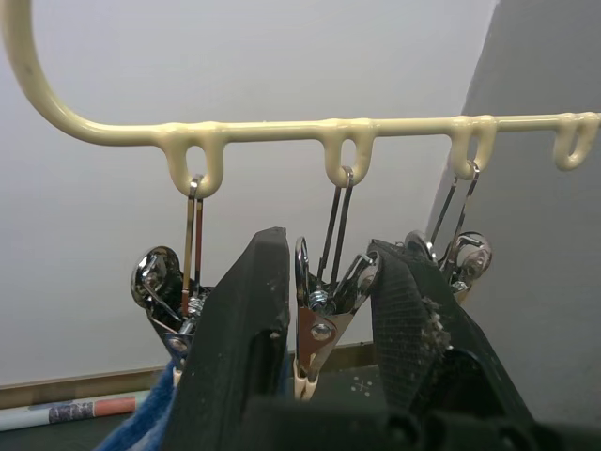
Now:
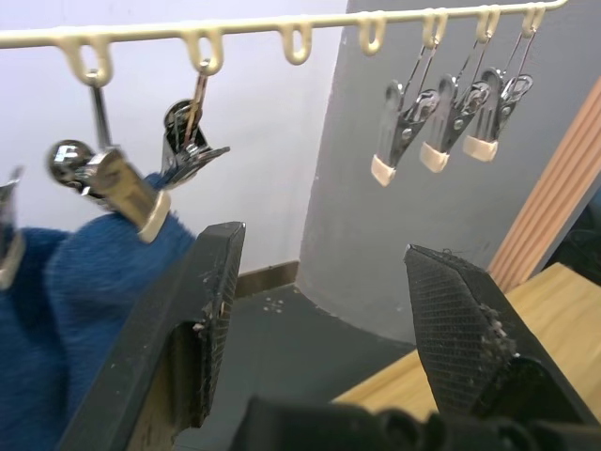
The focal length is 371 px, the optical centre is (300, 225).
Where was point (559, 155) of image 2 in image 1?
out of view
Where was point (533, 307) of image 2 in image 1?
out of view
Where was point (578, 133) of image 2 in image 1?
out of view
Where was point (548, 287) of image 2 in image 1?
out of view
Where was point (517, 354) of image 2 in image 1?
on the gripper
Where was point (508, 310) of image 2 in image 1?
on the gripper
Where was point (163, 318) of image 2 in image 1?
on the gripper
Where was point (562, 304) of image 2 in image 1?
out of view
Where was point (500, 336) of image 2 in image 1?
on the gripper
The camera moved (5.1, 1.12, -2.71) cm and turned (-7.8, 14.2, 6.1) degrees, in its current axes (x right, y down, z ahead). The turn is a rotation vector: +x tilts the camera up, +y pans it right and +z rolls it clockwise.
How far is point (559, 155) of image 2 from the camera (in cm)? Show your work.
In image 1: out of view, so can't triangulate
Depth by eye ≈ 39.7 cm
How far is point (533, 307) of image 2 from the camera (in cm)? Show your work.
In image 1: out of view, so can't triangulate
Depth by eye ≈ 39.7 cm
